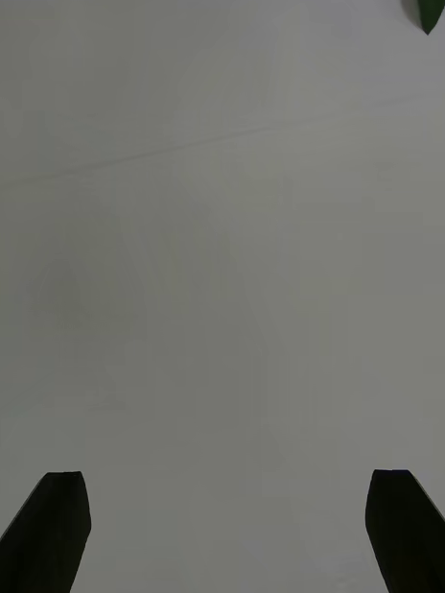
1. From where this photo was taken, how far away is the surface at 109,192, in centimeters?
32 centimeters
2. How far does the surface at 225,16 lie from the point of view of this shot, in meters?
0.36 meters
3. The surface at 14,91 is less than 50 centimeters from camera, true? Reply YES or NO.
YES
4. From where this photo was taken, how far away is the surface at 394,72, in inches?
14 inches
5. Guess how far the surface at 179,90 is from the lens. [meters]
0.34 meters
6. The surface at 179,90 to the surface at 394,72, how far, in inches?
8 inches
